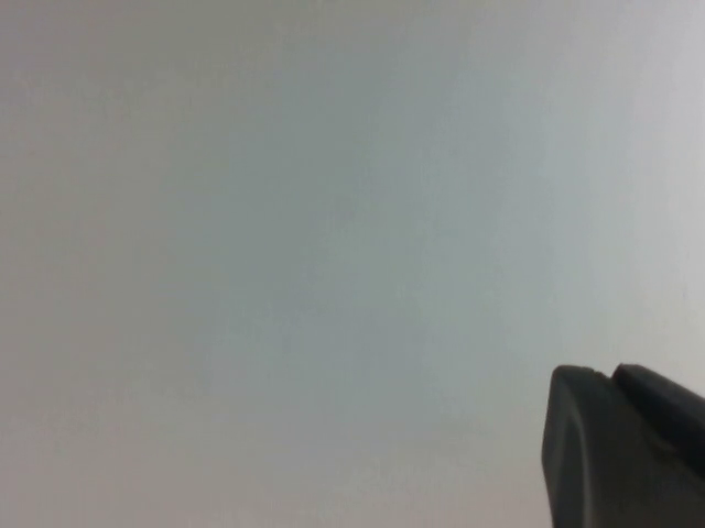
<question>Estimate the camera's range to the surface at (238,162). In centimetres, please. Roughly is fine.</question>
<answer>It's roughly 71 centimetres from the lens.</answer>
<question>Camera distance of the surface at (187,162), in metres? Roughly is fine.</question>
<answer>The surface at (187,162) sits about 0.70 metres away.</answer>
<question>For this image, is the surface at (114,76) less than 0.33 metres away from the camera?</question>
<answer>No</answer>
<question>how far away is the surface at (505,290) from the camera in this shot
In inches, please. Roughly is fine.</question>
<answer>That's 31 inches.</answer>
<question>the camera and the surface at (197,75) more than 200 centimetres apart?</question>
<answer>No</answer>
